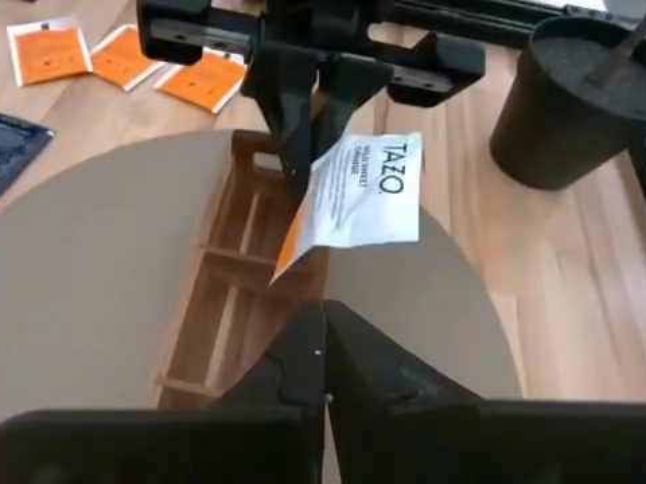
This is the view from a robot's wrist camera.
What's the camera's distance to point <337, 351>? Approximately 84 millimeters
What's the range from the camera to point <216, 254>? Approximately 246 millimeters
camera to point <279, 304> distance pls Approximately 281 millimeters
Would point <598, 284> be farther from the viewpoint than point <176, 429>? Return a boolean. True
What's the z-distance of point <509, 38> from the camera? Approximately 513 millimeters
Say the depth of point <92, 324>. Approximately 261 millimeters
